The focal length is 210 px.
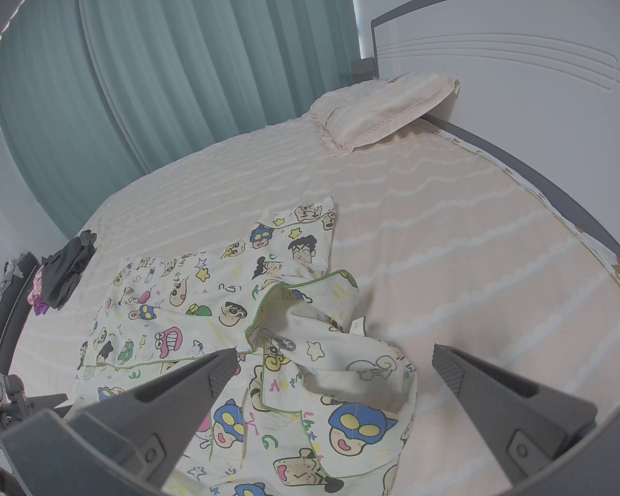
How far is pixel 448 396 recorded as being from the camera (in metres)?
0.14

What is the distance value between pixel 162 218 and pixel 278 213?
0.41 metres

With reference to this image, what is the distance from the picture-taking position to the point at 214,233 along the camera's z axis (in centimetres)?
41.3

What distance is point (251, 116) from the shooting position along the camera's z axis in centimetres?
125.2

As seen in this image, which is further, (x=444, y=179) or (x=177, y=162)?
(x=177, y=162)

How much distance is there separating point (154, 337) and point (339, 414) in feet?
0.91

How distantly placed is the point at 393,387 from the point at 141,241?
0.66 meters

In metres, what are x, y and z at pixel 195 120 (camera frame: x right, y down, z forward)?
(-0.795, -0.860, 1.201)

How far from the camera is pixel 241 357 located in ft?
0.70

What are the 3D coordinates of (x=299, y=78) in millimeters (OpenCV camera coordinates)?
(-89, -1120, 1149)

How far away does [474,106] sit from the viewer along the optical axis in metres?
0.39

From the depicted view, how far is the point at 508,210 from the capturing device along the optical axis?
266mm

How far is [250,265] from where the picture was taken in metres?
0.31

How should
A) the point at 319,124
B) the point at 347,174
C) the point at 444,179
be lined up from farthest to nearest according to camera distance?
the point at 319,124
the point at 347,174
the point at 444,179

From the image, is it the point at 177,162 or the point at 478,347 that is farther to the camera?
the point at 177,162

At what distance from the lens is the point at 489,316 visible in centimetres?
17.7

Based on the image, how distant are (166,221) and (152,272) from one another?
218 millimetres

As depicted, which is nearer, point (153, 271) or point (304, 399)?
point (304, 399)

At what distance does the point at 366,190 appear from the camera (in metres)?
0.39

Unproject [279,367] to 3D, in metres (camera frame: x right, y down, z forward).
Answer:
(-0.031, 0.116, 0.186)

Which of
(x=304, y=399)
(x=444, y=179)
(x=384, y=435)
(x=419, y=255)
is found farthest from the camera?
(x=444, y=179)

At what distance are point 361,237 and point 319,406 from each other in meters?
0.23

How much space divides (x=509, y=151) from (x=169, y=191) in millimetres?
1084
